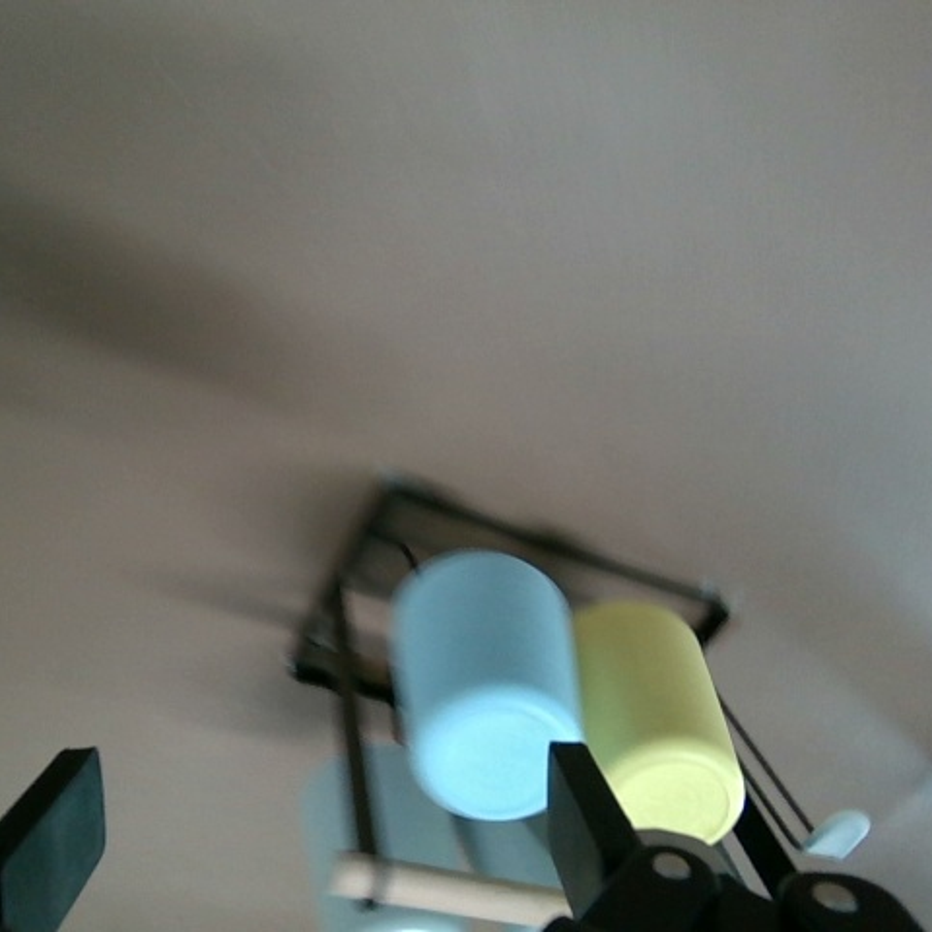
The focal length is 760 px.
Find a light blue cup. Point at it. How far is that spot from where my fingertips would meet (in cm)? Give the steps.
Where the fingertips would meet: at (329, 759), depth ≈ 16.4 cm
Light blue cup: at (484, 670), depth ≈ 25.5 cm
Forward = object depth - fingertip depth = 25.5 - 16.4 = 9.1 cm
Right of the fingertips ≈ 4.7 cm
Down from the fingertips ≈ 0.4 cm
Straight-line distance = √(forward² + right² + down²) = √(9.1² + 4.7² + 0.4²) = 10.2 cm
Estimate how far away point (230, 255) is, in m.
0.317
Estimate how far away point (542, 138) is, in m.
0.310
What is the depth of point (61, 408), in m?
0.340
